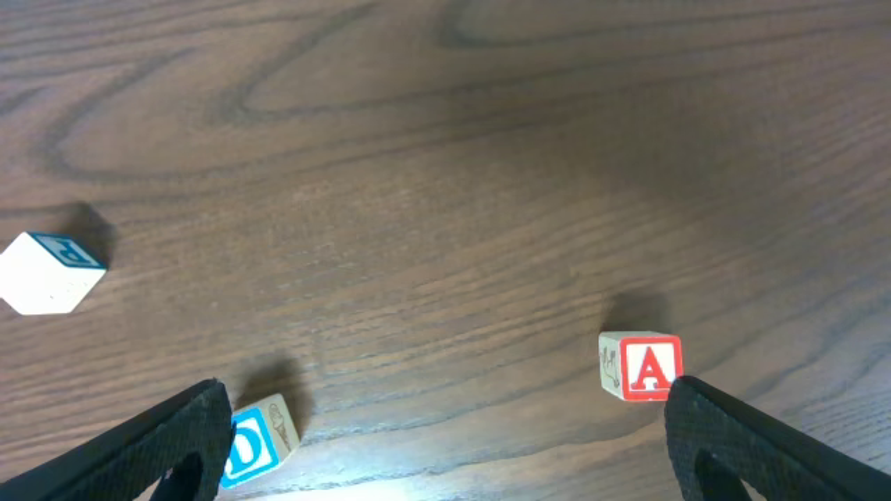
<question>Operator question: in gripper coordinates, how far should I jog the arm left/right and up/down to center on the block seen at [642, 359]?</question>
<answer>right: 9.5 cm and down: 6.6 cm</answer>
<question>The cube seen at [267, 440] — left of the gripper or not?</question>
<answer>yes</answer>
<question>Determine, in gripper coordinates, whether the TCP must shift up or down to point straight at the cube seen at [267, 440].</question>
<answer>down</answer>
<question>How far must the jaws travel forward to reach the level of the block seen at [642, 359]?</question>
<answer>approx. 10.2 cm</answer>
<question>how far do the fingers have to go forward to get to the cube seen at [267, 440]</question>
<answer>approx. 8.2 cm</answer>
